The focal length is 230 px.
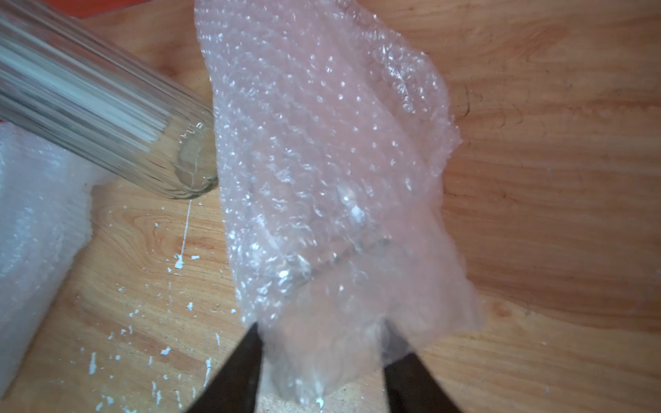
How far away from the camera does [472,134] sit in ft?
0.591

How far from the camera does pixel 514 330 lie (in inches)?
5.68

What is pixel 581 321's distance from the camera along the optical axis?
136mm

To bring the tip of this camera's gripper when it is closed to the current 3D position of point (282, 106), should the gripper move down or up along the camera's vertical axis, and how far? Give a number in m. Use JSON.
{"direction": "up", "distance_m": 0.098}

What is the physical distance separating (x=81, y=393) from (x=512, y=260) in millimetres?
420

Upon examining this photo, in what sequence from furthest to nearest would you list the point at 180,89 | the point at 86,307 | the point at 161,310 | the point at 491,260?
the point at 86,307
the point at 161,310
the point at 180,89
the point at 491,260

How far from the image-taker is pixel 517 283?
149 millimetres

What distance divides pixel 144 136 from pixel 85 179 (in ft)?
0.701

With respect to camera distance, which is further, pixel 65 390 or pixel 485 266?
pixel 65 390

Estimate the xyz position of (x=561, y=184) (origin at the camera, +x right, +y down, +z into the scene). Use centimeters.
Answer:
(15.9, -1.1, 15.4)

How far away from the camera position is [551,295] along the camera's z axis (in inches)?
5.62

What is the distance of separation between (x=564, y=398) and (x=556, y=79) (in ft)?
0.641

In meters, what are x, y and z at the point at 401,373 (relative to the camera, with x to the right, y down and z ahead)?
(0.025, 0.051, 0.074)

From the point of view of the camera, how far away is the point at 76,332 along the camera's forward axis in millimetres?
268

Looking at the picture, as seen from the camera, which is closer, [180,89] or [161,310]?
[180,89]

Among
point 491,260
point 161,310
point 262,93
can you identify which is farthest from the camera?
point 161,310

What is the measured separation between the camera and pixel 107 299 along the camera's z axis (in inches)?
10.42

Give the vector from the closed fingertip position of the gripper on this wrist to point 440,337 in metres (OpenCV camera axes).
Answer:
(0.078, 0.034, 0.059)

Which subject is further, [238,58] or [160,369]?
[160,369]

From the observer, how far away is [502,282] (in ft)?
0.498

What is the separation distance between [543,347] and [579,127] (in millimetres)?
138

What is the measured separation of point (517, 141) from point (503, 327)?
0.121 m

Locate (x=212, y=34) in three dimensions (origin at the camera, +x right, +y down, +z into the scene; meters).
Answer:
(-0.079, -0.110, 0.164)

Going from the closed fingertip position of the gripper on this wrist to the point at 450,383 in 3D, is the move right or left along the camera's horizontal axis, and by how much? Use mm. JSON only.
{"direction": "right", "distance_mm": 81}

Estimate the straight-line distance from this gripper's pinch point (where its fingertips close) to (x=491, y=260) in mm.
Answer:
130

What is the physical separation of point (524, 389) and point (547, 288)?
58 mm

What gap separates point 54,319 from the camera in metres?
0.285
